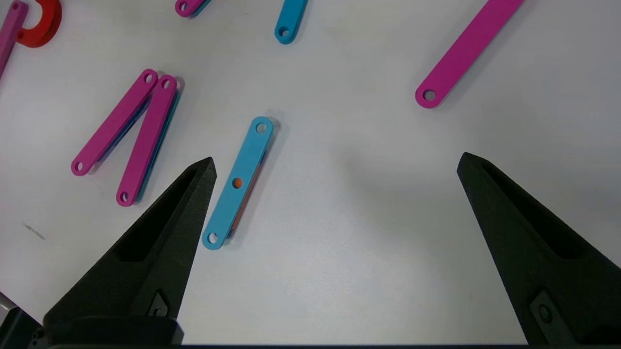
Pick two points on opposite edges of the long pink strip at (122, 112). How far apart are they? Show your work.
True size ≈ 13.0 cm
Edge pixels: (74, 174), (156, 71)
Size in the image = √((156 − 74)² + (174 − 71)²) = 132 px
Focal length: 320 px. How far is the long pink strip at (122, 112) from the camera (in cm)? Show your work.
Depth = focal length × true size ÷ size in the image = 320 × 13.0 ÷ 132 = 31.5 cm
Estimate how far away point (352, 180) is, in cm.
25.1
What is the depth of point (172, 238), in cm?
8.5
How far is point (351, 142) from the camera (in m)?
0.254
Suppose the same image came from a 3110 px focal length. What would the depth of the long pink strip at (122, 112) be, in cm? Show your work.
Depth = focal length × true size ÷ size in the image = 3110 × 13.0 ÷ 132 = 306.3 cm
